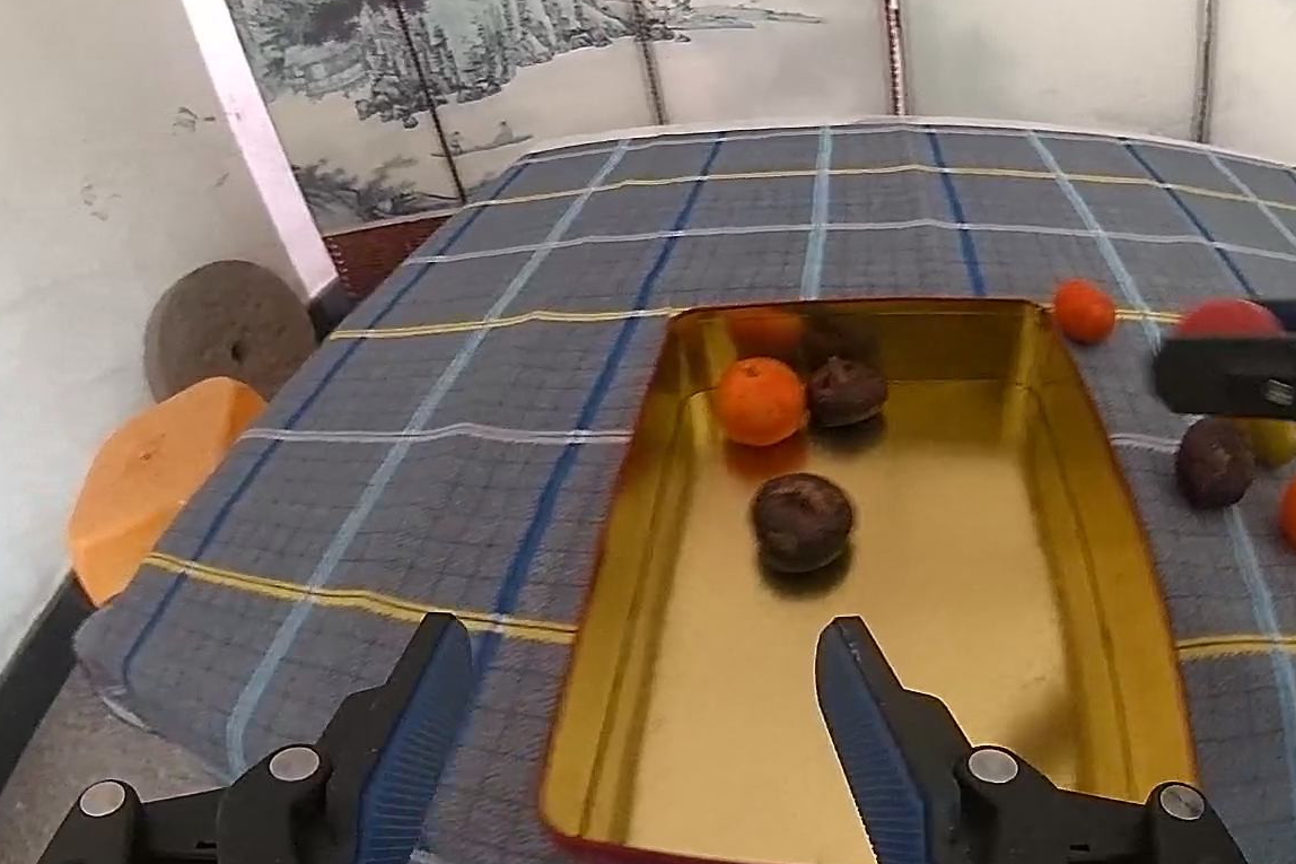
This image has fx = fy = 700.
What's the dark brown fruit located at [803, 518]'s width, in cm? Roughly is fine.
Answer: 4cm.
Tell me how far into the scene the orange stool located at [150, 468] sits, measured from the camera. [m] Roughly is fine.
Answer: 0.72m.
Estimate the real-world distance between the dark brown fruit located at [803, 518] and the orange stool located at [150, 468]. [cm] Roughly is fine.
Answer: 83cm.
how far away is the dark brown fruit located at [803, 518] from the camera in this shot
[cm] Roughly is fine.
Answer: 24cm.
